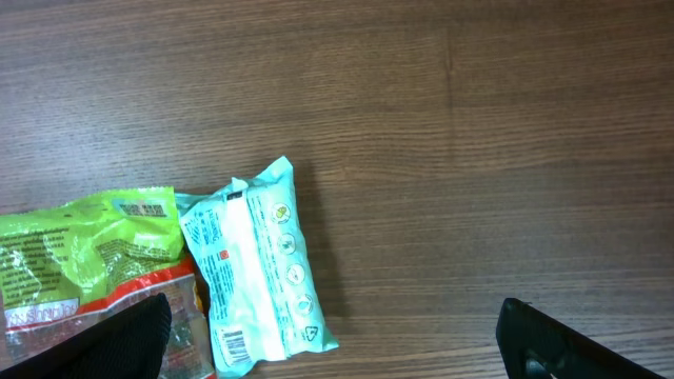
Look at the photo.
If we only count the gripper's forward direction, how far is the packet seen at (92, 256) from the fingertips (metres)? The packet seen at (92, 256) is 0.113 m ahead.
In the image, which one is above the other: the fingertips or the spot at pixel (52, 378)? The fingertips appear above the spot at pixel (52, 378) in the image.
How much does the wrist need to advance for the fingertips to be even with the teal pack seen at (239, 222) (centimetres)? Around 10.7 cm forward.
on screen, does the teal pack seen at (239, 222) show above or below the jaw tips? In the frame, the teal pack seen at (239, 222) is above the jaw tips.
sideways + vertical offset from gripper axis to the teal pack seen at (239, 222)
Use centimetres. Aligning the claw with the teal pack seen at (239, 222) in gripper coordinates takes 5.8 cm to the left and 3.3 cm down.
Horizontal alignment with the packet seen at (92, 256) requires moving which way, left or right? For the packet seen at (92, 256), it's left.
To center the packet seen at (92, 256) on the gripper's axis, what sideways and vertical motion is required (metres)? In gripper coordinates, pointing the fingers straight at the packet seen at (92, 256) calls for a shift of 0.162 m to the left and 0.064 m down.
